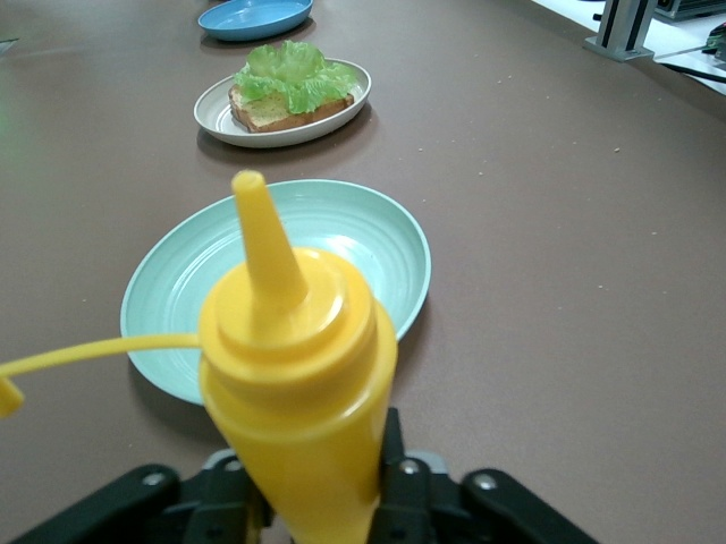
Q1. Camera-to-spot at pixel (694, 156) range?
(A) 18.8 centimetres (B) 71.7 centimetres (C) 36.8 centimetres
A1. C

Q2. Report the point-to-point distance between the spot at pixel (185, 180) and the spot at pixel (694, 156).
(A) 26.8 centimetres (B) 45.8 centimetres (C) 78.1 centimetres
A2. B

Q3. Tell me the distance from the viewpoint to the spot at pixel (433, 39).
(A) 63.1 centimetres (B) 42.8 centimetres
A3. A

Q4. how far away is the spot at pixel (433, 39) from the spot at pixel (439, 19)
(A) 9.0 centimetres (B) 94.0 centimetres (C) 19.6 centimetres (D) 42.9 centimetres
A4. A

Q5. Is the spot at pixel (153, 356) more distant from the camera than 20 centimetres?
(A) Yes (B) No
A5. A

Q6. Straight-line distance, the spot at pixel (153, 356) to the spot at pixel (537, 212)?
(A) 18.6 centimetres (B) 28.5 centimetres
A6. B

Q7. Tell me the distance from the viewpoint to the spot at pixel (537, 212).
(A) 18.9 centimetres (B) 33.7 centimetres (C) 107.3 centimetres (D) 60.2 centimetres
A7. B

